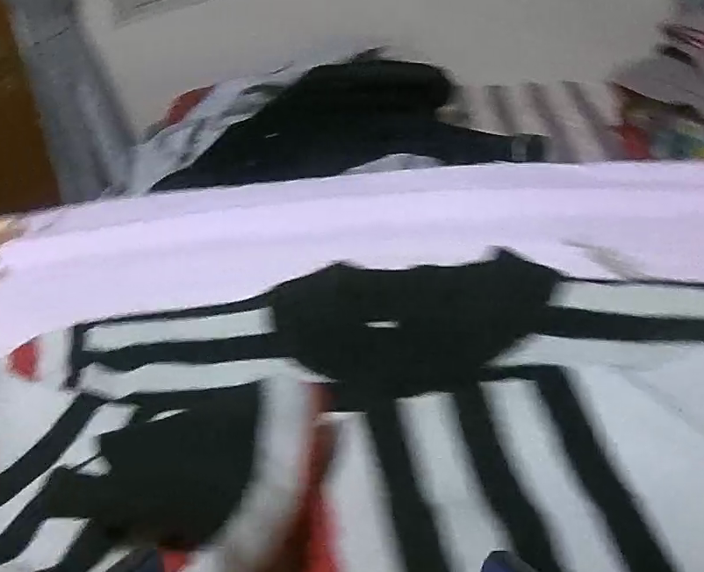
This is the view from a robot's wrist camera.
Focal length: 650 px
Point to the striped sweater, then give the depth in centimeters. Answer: (648, 443), 23.0 centimeters
